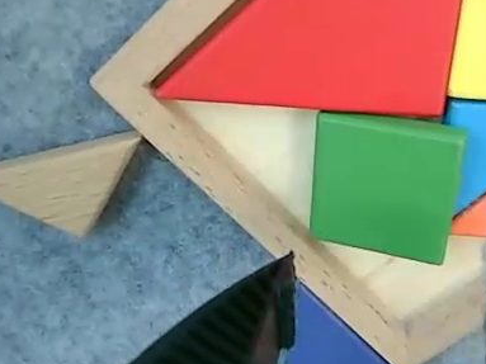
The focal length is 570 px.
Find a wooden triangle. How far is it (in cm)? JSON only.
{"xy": [65, 182], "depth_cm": 14.3}
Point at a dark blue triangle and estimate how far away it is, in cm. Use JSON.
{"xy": [349, 358], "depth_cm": 16.8}
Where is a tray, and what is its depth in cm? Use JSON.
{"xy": [197, 154], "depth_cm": 14.0}
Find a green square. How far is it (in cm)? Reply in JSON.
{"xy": [387, 187], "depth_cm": 14.0}
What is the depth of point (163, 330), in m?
0.175
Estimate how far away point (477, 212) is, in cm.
14.6
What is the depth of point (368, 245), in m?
0.147
